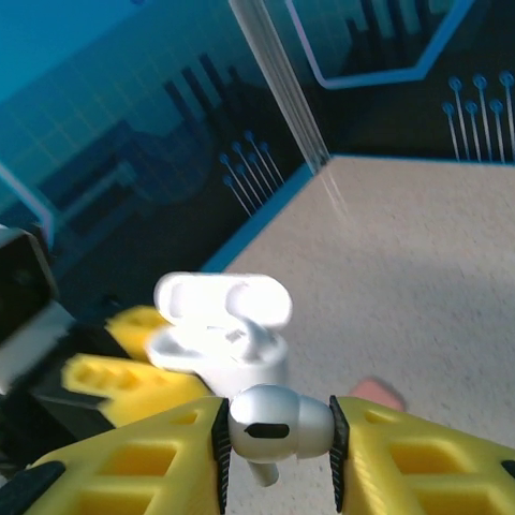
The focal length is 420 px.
The case lid at pixel (205,299) — how wide is it in reality? [inches] Answer in JSON.
=> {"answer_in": 0.9}
I'm curious how long the case lid at pixel (205,299) is. [inches] Answer in JSON.
=> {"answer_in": 2.4}
Give the depth of the case lid at pixel (205,299) relative to the camera. [inches] Answer in JSON.
=> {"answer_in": 7.1}
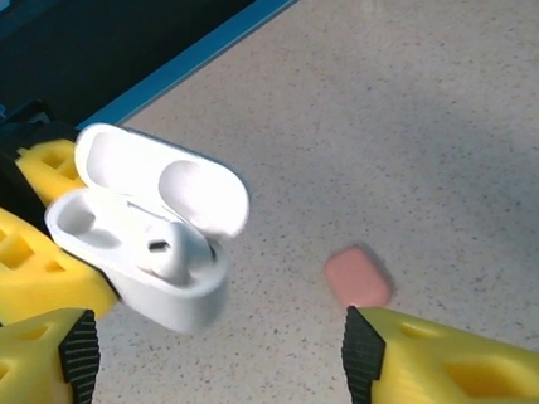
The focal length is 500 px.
The white earbud at pixel (178,251) — how wide is it in reality? [inches] Answer in JSON.
=> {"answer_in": 0.7}
Give the depth of the white earbud at pixel (178,251) relative to the camera. [inches] Answer in JSON.
=> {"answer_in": 5.0}
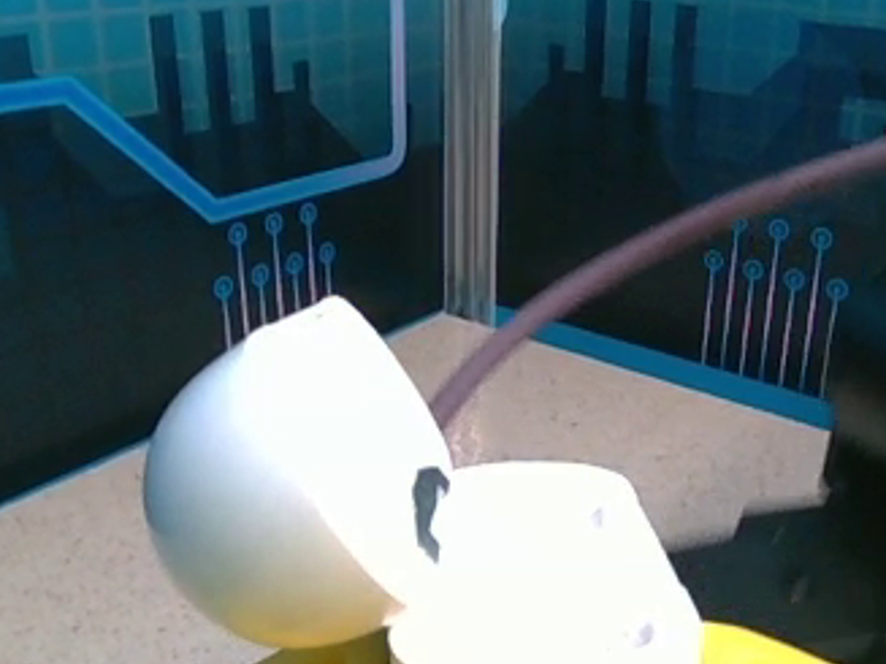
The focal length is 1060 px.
The lid at pixel (299,464) — how wide is it in reality? [inches] Answer in JSON.
=> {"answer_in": 0.9}
Give the depth of the lid at pixel (299,464) relative to the camera. [inches] Answer in JSON.
=> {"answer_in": 2.5}
